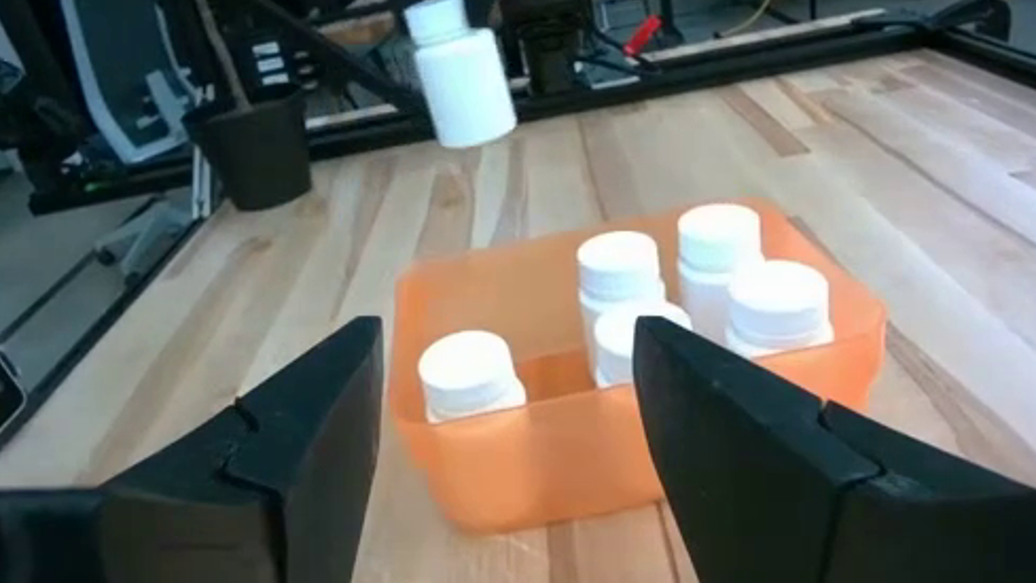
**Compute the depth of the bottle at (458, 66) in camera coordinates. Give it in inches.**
The bottle at (458, 66) sits 12.8 in from the camera.

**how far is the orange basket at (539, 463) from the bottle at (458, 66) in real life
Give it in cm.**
The segment joining the bottle at (458, 66) and the orange basket at (539, 463) has a length of 18.1 cm.

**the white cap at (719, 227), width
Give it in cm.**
The real-world width of the white cap at (719, 227) is close to 3.1 cm.

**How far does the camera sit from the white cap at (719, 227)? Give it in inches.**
In this image, the depth of the white cap at (719, 227) is roughly 10.9 in.

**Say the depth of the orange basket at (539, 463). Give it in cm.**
Relative to the camera, the orange basket at (539, 463) sits at a depth of 25.4 cm.

